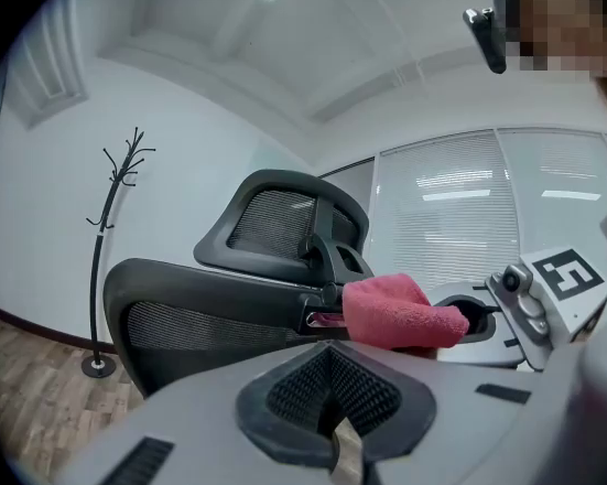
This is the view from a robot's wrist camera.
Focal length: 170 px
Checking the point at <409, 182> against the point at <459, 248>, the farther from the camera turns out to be the point at <409, 182>.
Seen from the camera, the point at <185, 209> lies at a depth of one hundred thirty-two centimetres.
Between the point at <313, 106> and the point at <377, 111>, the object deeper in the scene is the point at <313, 106>.
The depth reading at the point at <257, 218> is twenty-seven centimetres.
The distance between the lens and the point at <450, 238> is eighty-eight centimetres.
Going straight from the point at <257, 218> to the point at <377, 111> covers two hundred thirty-nine centimetres.
